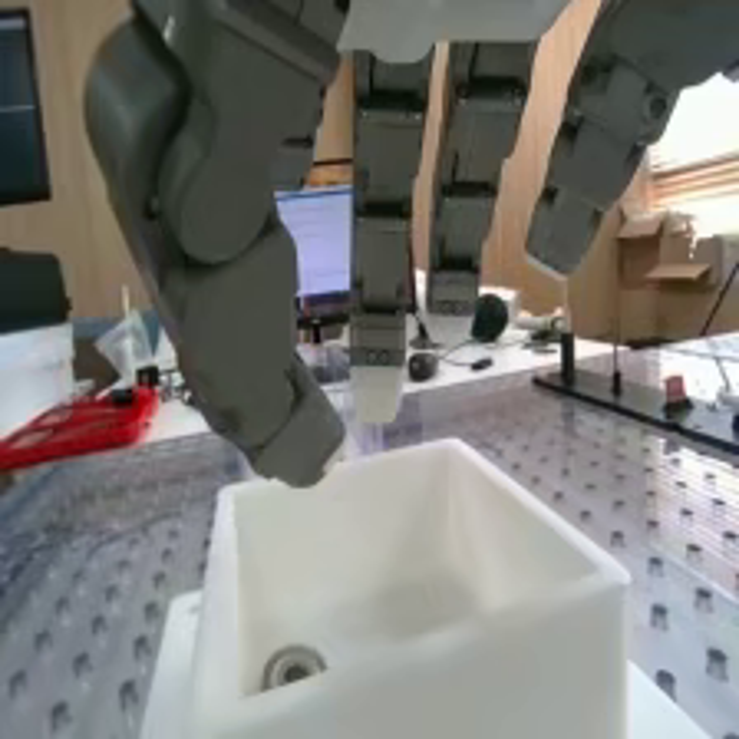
> What's the depth to the point at 704,496? Answer in centimeters. A rough figure will do.
roughly 27 cm
> Roughly how far is the white container at 414,661 from the point at 80,258 in the actual scene? Answer in centimeters. A rough figure will do.
roughly 288 cm
> Answer this for the image: the point at 11,397 closer to the camera than the white container at 414,661? Answer yes or no.
no
> How far do you reckon the point at 704,496 is from the point at 57,140? Answer in centimeters. A rough figure will do.
roughly 298 cm
> Is the point at 80,258 more than 400 cm from where the picture was taken? Answer yes or no.
no
> Answer this for the image: the point at 113,628 closer to the camera than the point at 644,176? Answer yes or no.
yes
> How far is the point at 11,397 located from the point at 503,186? Answer in centimeters. A rough figure will do.
roughly 277 cm
> Which is the more distant of the point at 503,186 and the point at 57,140?
the point at 503,186
